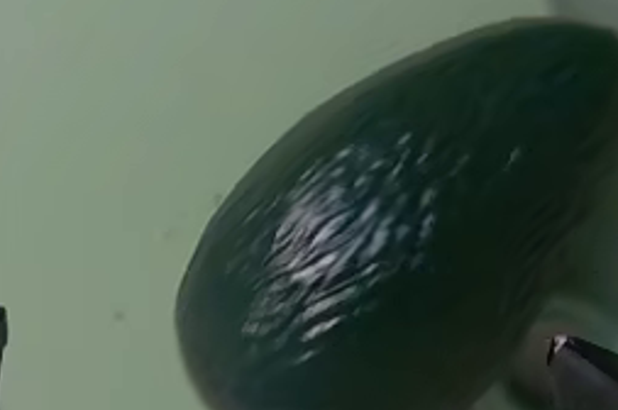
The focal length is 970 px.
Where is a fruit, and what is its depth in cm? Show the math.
Position in the image: (370, 279)
Endpoints: (279, 140), (541, 305)
Size in pixels = √((541 − 279)² + (305 − 140)²) = 310 px
Actual size ≈ 5.0 cm
Depth = focal length × actual size ÷ size in pixels = 970 × 5.0 ÷ 310 = 15.6 cm
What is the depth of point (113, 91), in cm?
22.6
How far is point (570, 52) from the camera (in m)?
0.149
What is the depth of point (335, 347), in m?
0.145
